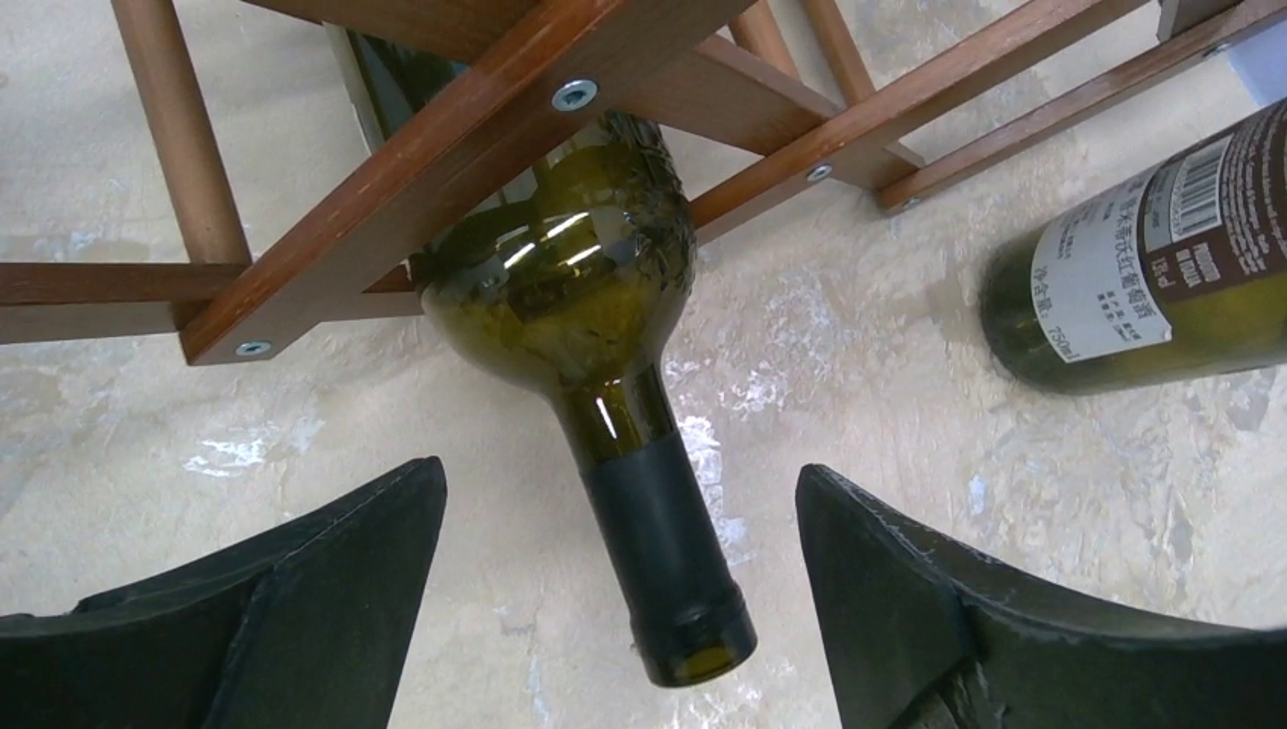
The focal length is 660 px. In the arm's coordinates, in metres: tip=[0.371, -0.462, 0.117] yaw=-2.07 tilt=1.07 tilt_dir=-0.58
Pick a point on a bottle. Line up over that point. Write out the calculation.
Bottle: at (1132, 299)
Spot straight below the gripper: (616, 477)
Offset right in the image: about 0.164 m
Offset up in the image: about 0.059 m
Image right, in the arm's axes = (cos(yaw), sin(yaw)) = (cos(-2.07), sin(-2.07)) = (-0.479, -0.878)
Image up, in the arm's axes = (-sin(yaw), cos(yaw)) = (0.878, -0.479)
Move = offset right * image right + offset up * image up = 0.164 * (-0.479, -0.878) + 0.059 * (0.878, -0.479) = (-0.027, -0.172) m
Target = tip + move = (0.371, -0.462) + (-0.027, -0.172) = (0.344, -0.634) m
Distance to move = sqrt((-0.027)^2 + (-0.172)^2) = 0.174 m
Lined up before moving (within 0.02 m)? 0.174 >= 0.02, so no
